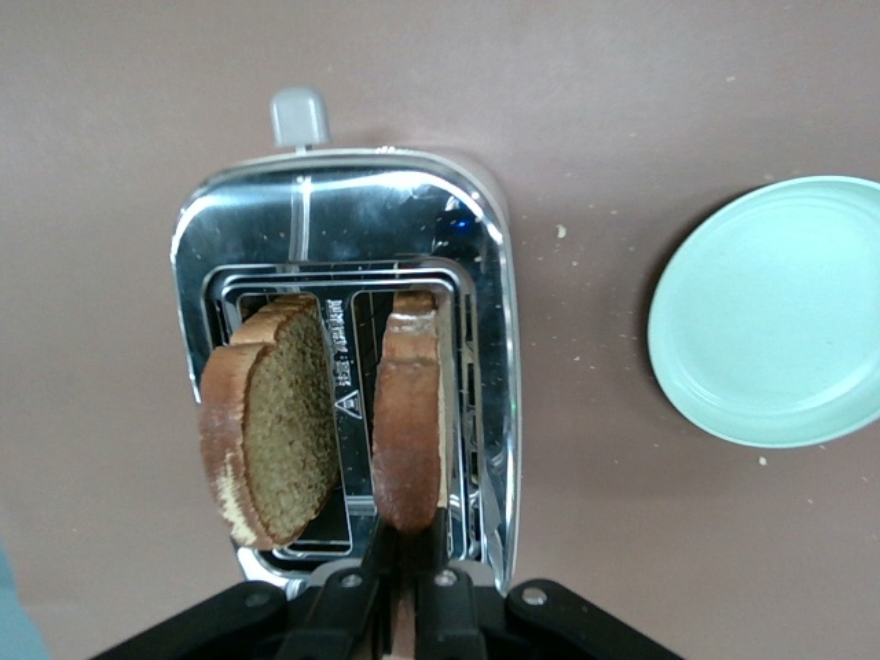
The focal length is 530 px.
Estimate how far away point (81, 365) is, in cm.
46.2
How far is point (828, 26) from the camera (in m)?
0.332
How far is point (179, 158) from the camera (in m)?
0.394
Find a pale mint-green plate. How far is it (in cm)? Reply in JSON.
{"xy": [770, 330], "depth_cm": 39.0}
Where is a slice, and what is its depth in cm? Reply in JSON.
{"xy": [410, 411], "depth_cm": 13.2}
